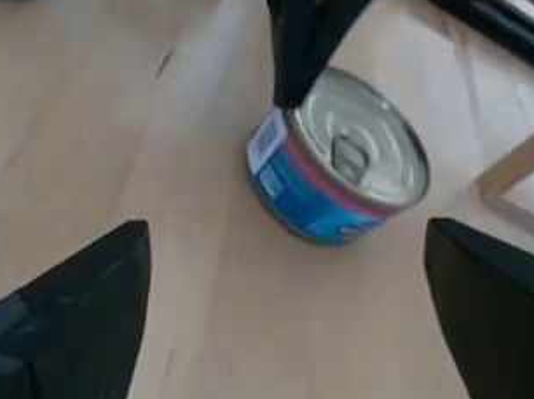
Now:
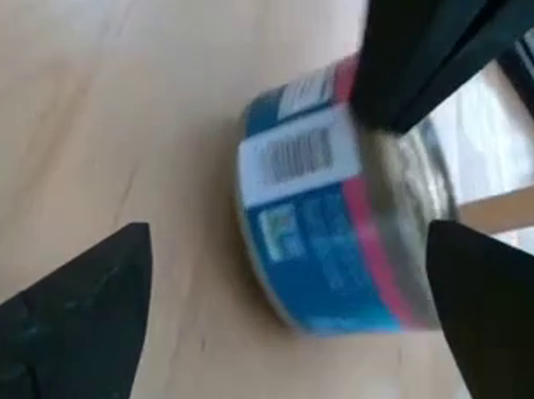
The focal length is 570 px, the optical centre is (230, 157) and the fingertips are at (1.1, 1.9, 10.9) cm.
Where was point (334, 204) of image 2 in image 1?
[285, 158]
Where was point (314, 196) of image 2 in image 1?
[275, 156]
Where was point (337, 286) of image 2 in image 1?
[305, 201]
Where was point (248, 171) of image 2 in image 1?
[251, 156]
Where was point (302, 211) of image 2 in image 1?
[275, 166]
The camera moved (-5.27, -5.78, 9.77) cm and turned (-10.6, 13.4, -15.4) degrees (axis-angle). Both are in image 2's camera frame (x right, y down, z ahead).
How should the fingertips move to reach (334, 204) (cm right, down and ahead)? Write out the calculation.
Match in image 1: (285, 158)
Lens distortion: small
Corrected for the turn = (285, 158) rotated by (10.6, -13.4, 15.4) degrees = (164, 49)
Shift in x = 164 - 334 = -170 px
Pixels from centre = 164 - 230 = -66 px
Depth = (focal length * move right - pixels from centre * move ahead) / shift = (570 * (-5.27) - (-66) * 9.77) / (-170) = (-3003.9 - (-644.82)) / (-170) = -2359.08 / (-170) = 13.9 cm
Right of the camera = (x - centre x) * depth / focal length = (334 - 230) * 13.9 / 570 = 2.5 cm
Down from the camera = (y - centre y) * depth / focal length = (204 - 157) * 13.9 / 570 = 1.1 cm
From the fingertips = (right, down, depth) - fingertips = (2.5, 1.1, 13.9) - (1.1, 1.9, 10.9) = (1.4, -0.8, 3.0) cm
Is that point where the fingertips would close? no
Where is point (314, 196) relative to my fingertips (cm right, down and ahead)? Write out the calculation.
Match in image 1: (275, 156)
Lens distortion: small
Corrected for the turn = (275, 156) rotated by (10.6, -13.4, 15.4) degrees = (155, 44)
Shift in x = 155 - 314 = -159 px
Pixels from centre = 155 - 230 = -75 px
Depth = (focal length * move right - pixels from centre * move ahead) / shift = (570 * (-5.27) - (-75) * 9.77) / (-159) = (-3003.9 - (-732.75)) / (-159) = -2271.15 / (-159) = 14.3 cm
Right of the camera = (x - centre x) * depth / focal length = (314 - 230) * 14.3 / 570 = 2.1 cm
Down from the camera = (y - centre y) * depth / focal length = (196 - 157) * 14.3 / 570 = 1.0 cm
From the fingertips = (right, down, depth) - fingertips = (2.1, 1.0, 14.3) - (1.1, 1.9, 10.9) = (1.0, -0.9, 3.4) cm
Is that point where the fingertips would close? no
